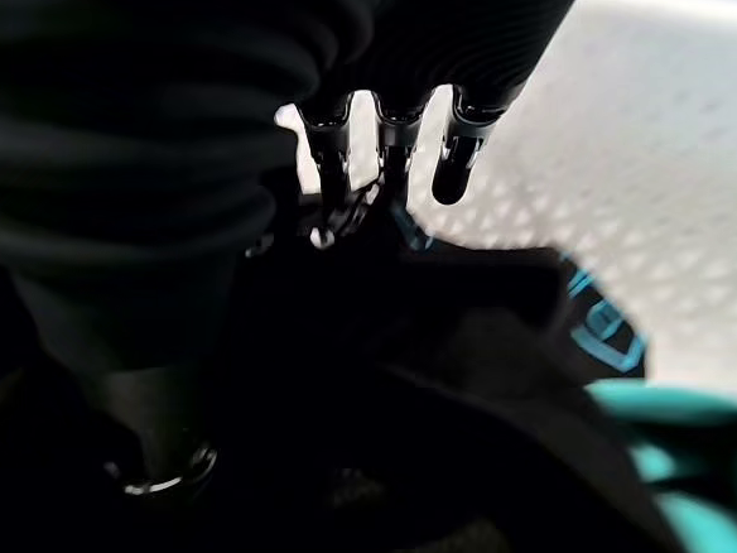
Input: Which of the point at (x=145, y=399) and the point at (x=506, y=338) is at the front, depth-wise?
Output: The point at (x=145, y=399) is in front.
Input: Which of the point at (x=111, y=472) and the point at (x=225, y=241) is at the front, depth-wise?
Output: The point at (x=225, y=241) is in front.
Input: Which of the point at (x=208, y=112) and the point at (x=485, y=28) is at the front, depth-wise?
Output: The point at (x=208, y=112) is in front.
